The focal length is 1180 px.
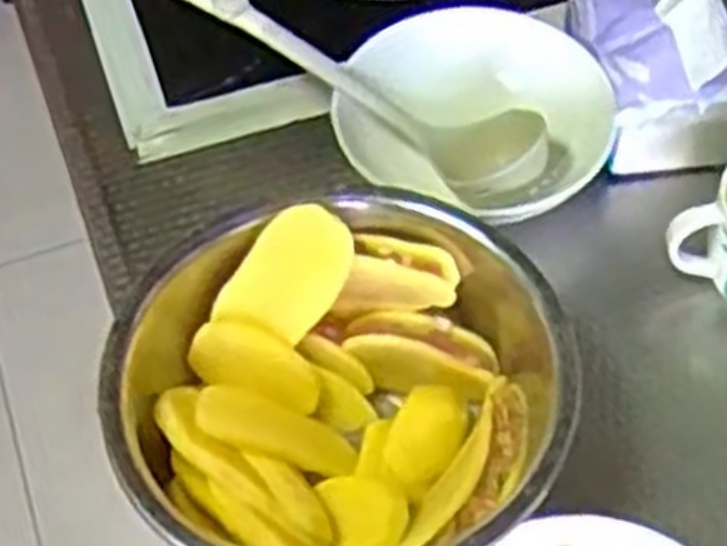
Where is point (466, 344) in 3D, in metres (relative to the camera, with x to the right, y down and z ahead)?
(0.059, 0.041, 0.666)

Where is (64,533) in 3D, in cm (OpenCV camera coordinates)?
(-36.8, 32.2, 149.4)

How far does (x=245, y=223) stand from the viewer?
0.646 meters

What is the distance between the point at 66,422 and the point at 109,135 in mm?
853

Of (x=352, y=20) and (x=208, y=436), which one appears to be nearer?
(x=208, y=436)

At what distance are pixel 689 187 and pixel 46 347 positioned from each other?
1095mm

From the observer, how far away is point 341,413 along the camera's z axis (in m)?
0.665

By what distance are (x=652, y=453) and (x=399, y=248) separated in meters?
0.191

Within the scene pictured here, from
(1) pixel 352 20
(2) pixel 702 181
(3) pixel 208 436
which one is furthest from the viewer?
(1) pixel 352 20

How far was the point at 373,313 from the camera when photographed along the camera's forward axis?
664mm

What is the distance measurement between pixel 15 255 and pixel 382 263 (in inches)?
47.22

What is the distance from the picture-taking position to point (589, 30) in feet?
2.618

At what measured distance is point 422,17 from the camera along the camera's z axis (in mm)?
786

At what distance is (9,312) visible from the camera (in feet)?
5.461

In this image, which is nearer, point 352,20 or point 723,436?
point 723,436

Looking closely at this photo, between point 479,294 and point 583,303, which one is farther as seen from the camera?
point 583,303

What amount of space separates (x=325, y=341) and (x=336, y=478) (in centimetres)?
7.6

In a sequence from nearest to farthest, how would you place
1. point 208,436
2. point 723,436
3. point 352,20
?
1. point 208,436
2. point 723,436
3. point 352,20

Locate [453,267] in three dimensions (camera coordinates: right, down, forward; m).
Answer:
(0.051, -0.003, 0.659)

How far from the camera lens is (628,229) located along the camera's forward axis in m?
0.778

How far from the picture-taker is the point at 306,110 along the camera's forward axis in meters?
0.817

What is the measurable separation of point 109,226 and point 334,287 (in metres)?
0.219

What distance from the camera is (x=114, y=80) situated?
2.763 ft
